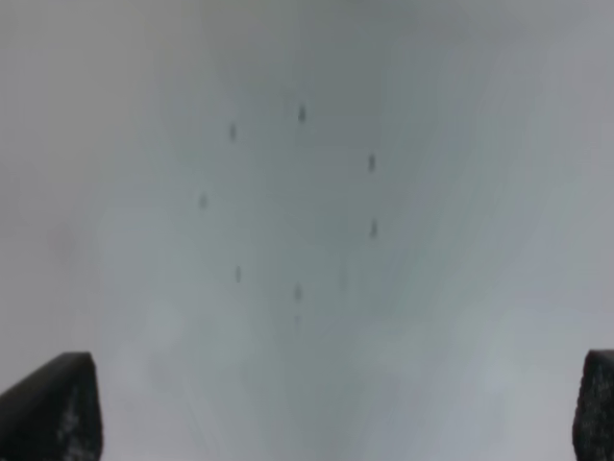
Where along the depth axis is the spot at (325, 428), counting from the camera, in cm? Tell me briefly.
Roughly 29.6 centimetres.
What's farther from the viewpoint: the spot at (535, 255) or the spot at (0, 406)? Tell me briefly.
The spot at (535, 255), it's more distant.
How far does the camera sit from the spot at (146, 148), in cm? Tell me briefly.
Somewhere near 27.4 centimetres.
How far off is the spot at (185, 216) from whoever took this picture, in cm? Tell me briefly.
Looks like 27.9 centimetres.
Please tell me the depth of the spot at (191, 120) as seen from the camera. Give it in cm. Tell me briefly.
27.0 centimetres.
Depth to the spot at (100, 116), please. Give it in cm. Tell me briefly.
Close to 27.3 centimetres.
